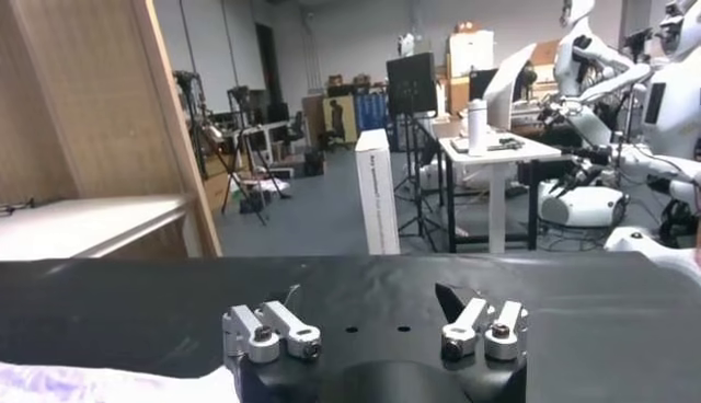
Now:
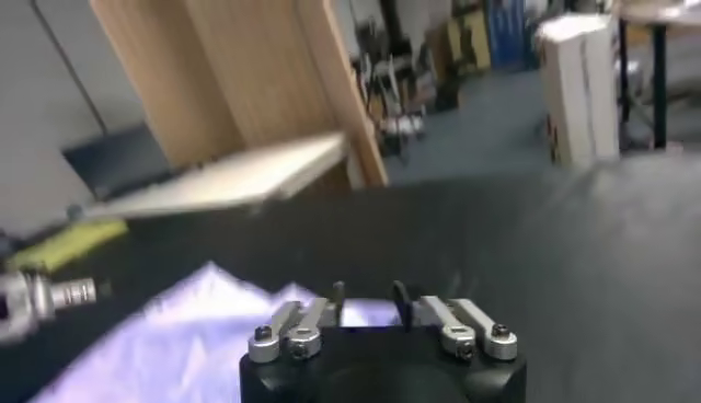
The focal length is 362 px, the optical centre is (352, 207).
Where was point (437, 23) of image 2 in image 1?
[315, 94]
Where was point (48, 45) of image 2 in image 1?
out of view
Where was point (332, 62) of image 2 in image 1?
[176, 133]
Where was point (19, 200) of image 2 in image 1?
out of view
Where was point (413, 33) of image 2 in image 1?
[292, 100]
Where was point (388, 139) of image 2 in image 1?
[250, 198]
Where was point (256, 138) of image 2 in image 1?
[92, 188]
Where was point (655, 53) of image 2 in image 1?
[447, 163]
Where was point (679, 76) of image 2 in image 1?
[477, 178]
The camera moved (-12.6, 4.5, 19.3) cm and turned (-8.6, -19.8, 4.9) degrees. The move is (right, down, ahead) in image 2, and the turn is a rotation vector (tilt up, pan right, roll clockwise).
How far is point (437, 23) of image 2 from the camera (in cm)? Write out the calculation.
Match in image 1: (315, 94)
Lens distortion: small
Corrected for the turn = (315, 94) rotated by (8.6, 19.8, -4.9) degrees = (431, 26)
Shift in x = 431 - 437 = -6 px, too small to triangulate
Estimated depth ≈ 662.7 cm
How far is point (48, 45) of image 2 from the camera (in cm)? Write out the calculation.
Match in image 1: out of view, so can't triangulate
Estimated depth ≈ 285.7 cm
